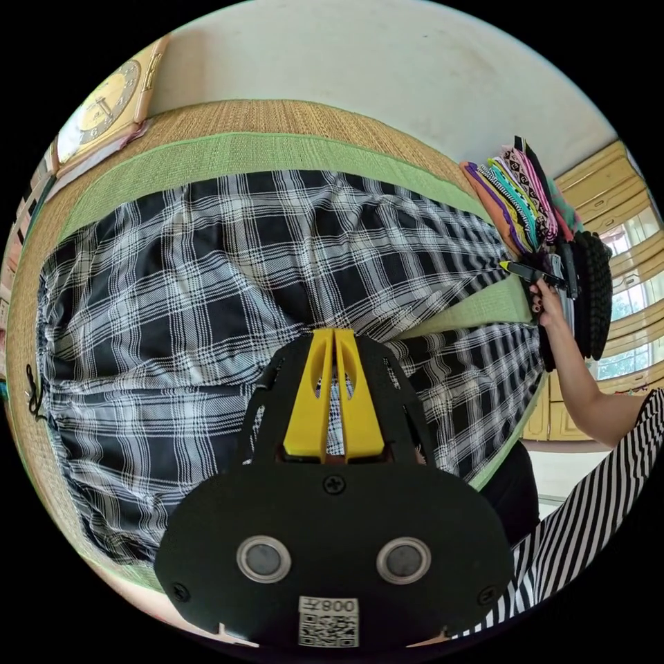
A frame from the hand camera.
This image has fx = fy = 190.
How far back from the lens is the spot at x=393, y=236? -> Roughly 25.4 cm
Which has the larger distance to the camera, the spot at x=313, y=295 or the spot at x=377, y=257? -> The spot at x=377, y=257
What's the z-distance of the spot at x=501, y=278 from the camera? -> Roughly 38.6 cm
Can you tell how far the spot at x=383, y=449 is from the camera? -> Roughly 6.3 cm
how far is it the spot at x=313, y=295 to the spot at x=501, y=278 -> Roughly 51.4 cm
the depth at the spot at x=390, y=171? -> Roughly 30.4 cm
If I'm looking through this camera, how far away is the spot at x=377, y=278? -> Roughly 22.7 cm
